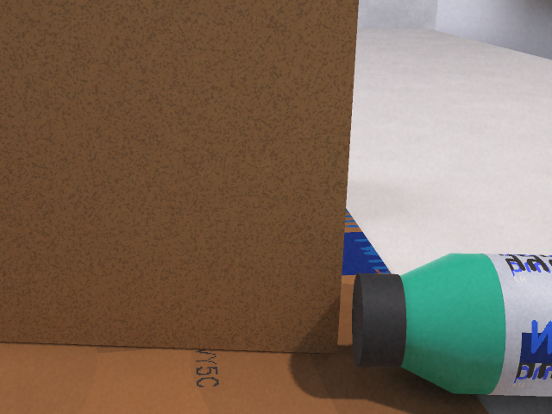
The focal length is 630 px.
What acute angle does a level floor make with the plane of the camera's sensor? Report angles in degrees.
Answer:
69
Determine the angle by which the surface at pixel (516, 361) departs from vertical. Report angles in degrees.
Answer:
1
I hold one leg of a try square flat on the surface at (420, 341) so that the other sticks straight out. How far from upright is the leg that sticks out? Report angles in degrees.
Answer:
82
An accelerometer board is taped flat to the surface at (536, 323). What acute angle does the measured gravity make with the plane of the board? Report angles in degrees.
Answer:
32
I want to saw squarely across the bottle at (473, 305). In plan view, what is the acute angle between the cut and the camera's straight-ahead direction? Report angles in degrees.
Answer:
1
